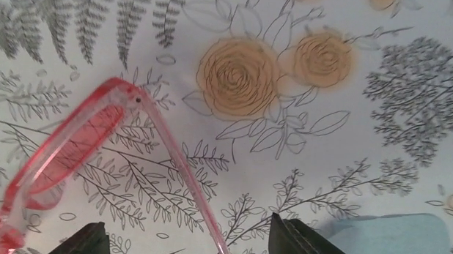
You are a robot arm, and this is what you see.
Which horizontal and vertical shift centers the end effector on the light blue cloth @ x=398, y=245? -> Go 9.5 cm right and 4.0 cm down.
Where is the floral table cover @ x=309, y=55 relative to my fingertips, in my own frame? -> Looks like 5.4 cm right, 3.8 cm up and 8.2 cm forward.
Tell me how much farther the gripper must advance to line up with the light blue cloth @ x=398, y=245. -> Something like 3.9 cm.
